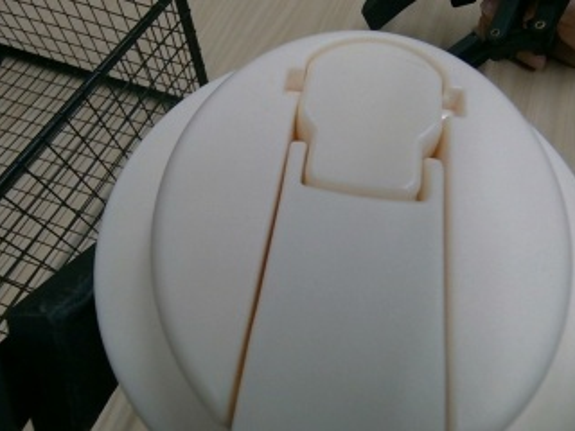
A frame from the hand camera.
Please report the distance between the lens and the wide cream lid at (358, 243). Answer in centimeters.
~5.5 cm
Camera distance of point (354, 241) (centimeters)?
~5.5 cm
